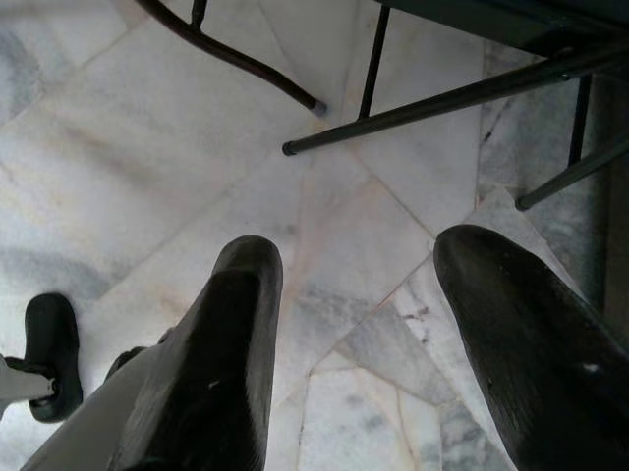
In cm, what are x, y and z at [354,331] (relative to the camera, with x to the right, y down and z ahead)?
(6.2, 17.2, 66.2)

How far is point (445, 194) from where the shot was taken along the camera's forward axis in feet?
2.29

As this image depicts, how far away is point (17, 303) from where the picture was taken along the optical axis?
62.1 centimetres

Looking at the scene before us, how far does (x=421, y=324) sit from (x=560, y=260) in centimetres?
27.7

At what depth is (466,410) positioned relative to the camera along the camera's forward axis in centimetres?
66.1

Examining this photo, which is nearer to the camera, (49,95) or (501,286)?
(501,286)

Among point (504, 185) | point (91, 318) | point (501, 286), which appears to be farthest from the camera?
point (504, 185)

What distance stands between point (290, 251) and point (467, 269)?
1.923 ft

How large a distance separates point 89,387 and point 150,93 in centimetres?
48.4

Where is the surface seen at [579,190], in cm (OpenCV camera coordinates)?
(47.3, -6.5, 71.8)

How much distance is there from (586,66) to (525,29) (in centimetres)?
5.8

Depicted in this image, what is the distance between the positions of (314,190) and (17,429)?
0.59m

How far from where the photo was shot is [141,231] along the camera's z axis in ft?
2.12

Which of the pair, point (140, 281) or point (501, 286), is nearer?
point (501, 286)

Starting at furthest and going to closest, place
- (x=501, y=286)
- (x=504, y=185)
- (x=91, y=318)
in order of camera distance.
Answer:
(x=504, y=185) > (x=91, y=318) > (x=501, y=286)

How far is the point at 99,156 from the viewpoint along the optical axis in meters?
0.66

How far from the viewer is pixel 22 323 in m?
0.62

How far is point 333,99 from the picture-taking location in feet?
2.29

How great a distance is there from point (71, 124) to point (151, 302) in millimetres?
326

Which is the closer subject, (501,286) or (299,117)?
(501,286)

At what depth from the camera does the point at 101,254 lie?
2.093 ft

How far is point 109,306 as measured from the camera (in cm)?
63.0

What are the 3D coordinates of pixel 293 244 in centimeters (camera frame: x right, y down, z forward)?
(-3.9, 2.9, 66.8)
